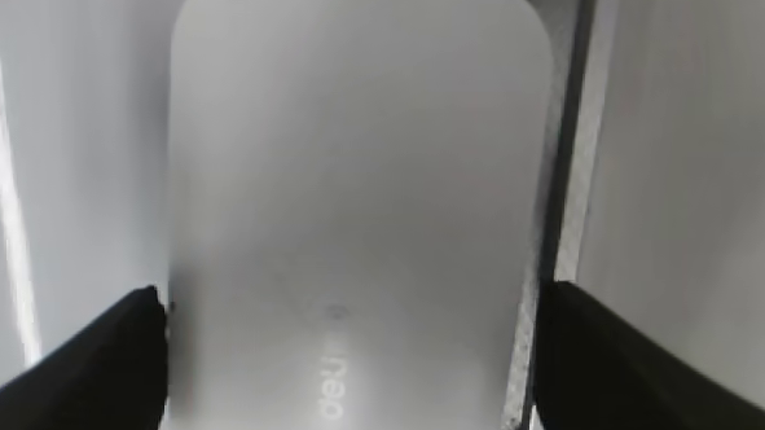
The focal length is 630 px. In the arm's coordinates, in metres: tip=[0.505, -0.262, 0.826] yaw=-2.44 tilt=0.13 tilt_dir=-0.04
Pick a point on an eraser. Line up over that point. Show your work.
Eraser: at (351, 245)
Spot straight below the gripper: (347, 328)
Error right in the image ≈ 0.001 m
Error up in the image ≈ 0.019 m
Image right, in the arm's axes = (cos(yaw), sin(yaw)) = (cos(-2.44), sin(-2.44)) = (-0.764, -0.645)
Image up, in the arm's axes = (-sin(yaw), cos(yaw)) = (0.645, -0.764)
Move = error right × image right + error up × image up = 0.001 × (-0.764, -0.645) + 0.019 × (0.645, -0.764) = (0.011, -0.015) m
Goal = tip + move = (0.505, -0.262) + (0.011, -0.015) = (0.516, -0.277) m
Distance to move = √(0.011² + (-0.015)²) = 0.019 m
Lined up before moving (within 0.02 m)? 0.019 < 0.02, so yes
